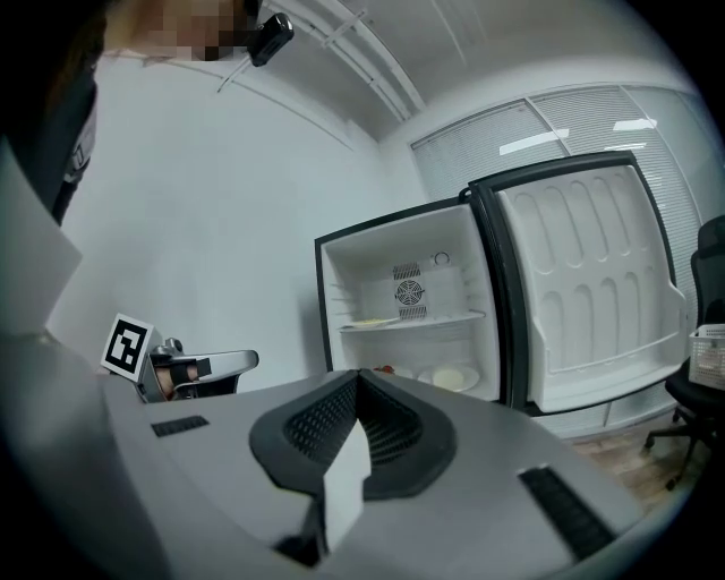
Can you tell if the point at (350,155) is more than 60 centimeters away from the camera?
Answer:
yes
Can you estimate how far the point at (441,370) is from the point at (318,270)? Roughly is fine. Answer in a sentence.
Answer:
The direct distance between the point at (318,270) and the point at (441,370) works out to 41 centimeters.
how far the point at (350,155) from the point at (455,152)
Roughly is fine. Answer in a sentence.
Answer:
Taking depth into account, the point at (350,155) and the point at (455,152) are 82 centimeters apart.
